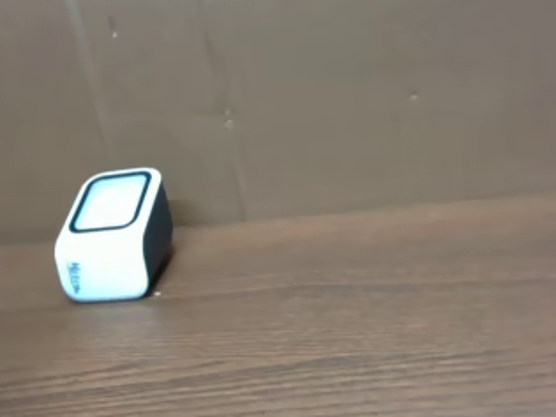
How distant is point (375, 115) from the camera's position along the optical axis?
593mm

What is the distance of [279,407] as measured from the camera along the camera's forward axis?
0.364m

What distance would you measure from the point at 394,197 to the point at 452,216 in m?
0.069

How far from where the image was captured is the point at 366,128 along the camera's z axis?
599 mm

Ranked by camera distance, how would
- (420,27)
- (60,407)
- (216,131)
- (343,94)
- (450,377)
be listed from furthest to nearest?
(216,131) → (343,94) → (420,27) → (60,407) → (450,377)

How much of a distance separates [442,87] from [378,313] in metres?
0.250

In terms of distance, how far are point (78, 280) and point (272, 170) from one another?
0.236m

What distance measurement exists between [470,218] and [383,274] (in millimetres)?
129

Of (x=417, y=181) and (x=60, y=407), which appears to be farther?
(x=417, y=181)

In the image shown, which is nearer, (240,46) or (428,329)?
(428,329)

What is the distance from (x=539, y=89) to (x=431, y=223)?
0.160 m

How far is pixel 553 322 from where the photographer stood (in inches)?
15.65

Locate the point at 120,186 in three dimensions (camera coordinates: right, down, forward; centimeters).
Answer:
(-15.8, -2.2, 57.5)

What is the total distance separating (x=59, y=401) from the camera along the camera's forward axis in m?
0.404

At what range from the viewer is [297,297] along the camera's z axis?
486mm

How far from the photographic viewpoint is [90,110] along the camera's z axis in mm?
644

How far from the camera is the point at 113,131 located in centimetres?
64.8

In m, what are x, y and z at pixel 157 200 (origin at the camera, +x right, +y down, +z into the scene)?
(-0.118, -0.007, 0.563)

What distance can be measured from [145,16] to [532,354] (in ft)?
1.554

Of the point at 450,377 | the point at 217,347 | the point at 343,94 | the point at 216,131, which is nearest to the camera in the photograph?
the point at 450,377

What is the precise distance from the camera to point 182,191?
0.663 m

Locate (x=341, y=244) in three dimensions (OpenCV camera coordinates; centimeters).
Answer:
(6.2, 3.6, 56.1)
